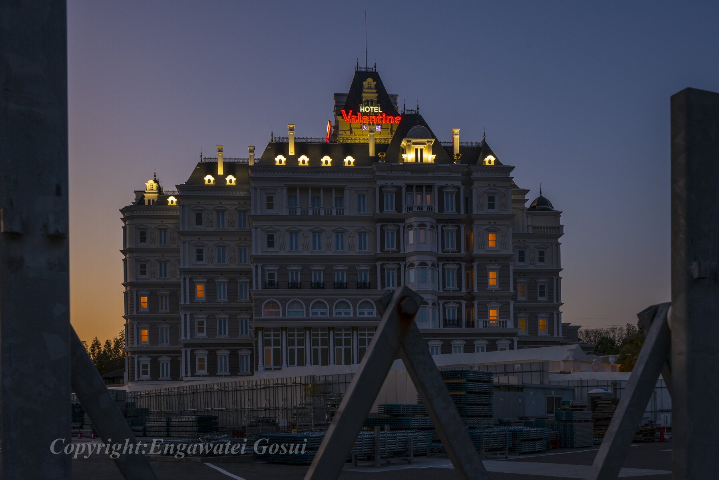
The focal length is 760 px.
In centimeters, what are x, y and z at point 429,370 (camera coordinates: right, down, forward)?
(43, 80, 468)

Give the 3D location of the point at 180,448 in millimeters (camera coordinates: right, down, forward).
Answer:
(-6610, 7679, 28234)

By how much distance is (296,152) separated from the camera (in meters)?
75.7

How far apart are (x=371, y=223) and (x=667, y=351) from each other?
216 ft

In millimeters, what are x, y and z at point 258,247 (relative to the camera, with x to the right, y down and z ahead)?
(-9147, 633, 69188)

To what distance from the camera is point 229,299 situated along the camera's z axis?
250ft

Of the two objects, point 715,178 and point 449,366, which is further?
point 449,366

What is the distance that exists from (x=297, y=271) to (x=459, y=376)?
39.9 meters

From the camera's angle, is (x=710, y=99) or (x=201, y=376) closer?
(x=710, y=99)

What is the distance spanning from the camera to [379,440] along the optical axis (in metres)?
24.8

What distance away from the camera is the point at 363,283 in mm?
69812

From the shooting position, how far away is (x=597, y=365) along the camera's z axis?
55438 millimetres

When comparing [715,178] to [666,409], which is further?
[666,409]

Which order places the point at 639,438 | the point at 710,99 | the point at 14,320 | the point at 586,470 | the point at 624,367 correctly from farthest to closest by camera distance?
the point at 624,367, the point at 639,438, the point at 586,470, the point at 710,99, the point at 14,320

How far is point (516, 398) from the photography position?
122ft

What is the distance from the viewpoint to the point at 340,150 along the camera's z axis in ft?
249

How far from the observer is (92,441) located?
1519 inches

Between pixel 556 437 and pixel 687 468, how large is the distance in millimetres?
29031

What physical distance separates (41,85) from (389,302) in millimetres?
2323

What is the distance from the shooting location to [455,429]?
15.3 ft

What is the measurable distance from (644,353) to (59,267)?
3.52 metres

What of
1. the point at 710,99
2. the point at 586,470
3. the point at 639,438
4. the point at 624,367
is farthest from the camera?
the point at 624,367

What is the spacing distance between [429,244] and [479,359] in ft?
76.4
